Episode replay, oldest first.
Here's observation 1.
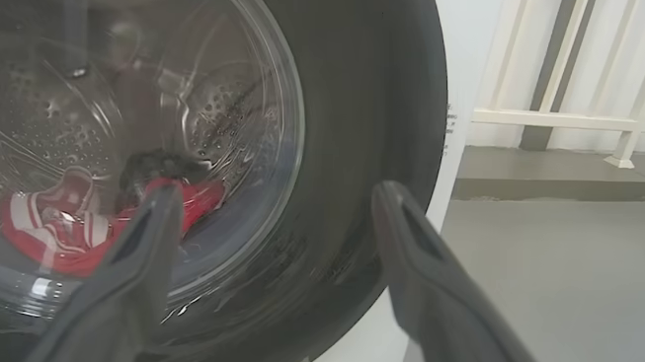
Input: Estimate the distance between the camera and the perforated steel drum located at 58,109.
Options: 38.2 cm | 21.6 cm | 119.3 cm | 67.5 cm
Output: 38.2 cm
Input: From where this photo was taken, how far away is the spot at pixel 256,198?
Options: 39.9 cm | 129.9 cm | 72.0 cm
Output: 39.9 cm
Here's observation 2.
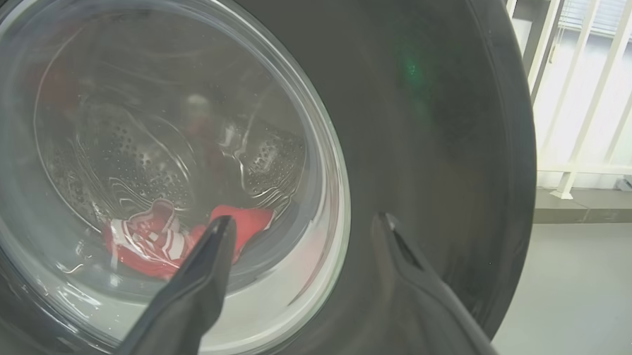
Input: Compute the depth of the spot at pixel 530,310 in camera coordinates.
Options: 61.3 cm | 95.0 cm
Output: 95.0 cm
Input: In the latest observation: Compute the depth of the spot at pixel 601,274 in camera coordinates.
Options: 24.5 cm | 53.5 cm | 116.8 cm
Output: 116.8 cm
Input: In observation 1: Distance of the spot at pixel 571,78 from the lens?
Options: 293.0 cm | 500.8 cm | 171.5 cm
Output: 171.5 cm
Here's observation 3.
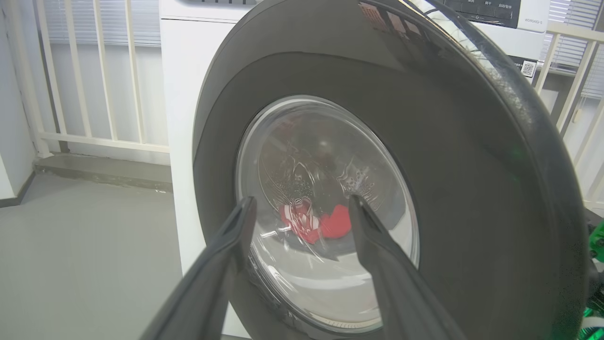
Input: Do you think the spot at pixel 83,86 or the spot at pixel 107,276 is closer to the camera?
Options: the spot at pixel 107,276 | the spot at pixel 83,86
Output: the spot at pixel 107,276
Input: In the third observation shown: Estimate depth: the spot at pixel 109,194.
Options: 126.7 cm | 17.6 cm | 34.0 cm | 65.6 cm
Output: 126.7 cm
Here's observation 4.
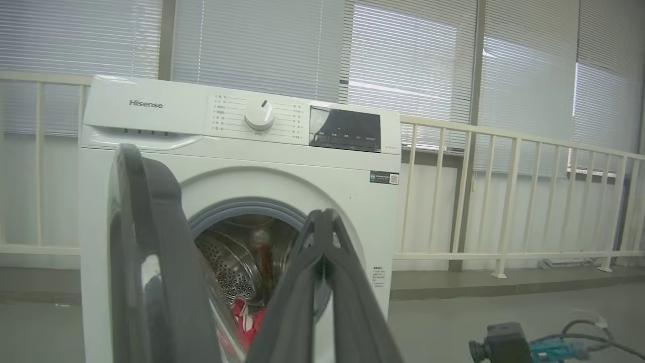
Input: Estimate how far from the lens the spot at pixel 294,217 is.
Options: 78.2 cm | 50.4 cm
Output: 50.4 cm
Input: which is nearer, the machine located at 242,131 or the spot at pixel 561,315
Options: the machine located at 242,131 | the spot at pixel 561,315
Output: the machine located at 242,131
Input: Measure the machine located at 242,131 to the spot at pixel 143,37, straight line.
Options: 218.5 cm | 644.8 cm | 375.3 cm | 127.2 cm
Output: 127.2 cm
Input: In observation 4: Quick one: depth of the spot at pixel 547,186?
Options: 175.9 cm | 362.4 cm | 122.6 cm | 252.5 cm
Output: 175.9 cm
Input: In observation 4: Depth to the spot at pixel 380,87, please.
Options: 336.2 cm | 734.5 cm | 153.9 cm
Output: 153.9 cm
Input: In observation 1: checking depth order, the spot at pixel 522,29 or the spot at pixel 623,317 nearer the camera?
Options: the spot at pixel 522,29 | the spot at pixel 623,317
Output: the spot at pixel 623,317
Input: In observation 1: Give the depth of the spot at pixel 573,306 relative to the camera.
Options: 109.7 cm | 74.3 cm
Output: 109.7 cm
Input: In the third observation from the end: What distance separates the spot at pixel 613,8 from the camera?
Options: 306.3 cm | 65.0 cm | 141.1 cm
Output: 141.1 cm
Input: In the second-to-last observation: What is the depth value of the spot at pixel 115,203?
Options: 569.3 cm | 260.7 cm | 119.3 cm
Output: 119.3 cm
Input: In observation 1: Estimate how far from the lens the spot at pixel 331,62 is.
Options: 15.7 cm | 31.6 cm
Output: 31.6 cm
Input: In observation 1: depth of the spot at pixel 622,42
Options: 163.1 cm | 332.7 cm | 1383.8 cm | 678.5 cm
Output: 163.1 cm
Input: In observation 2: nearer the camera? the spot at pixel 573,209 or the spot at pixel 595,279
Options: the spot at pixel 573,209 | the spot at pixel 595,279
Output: the spot at pixel 595,279
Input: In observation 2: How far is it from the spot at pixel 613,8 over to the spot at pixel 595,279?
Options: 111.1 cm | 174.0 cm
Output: 111.1 cm
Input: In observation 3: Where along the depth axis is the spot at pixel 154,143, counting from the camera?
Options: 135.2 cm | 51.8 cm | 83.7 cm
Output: 135.2 cm
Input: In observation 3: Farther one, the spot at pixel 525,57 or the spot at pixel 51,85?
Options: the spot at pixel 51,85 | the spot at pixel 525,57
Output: the spot at pixel 51,85
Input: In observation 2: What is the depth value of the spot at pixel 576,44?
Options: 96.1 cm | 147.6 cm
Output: 147.6 cm
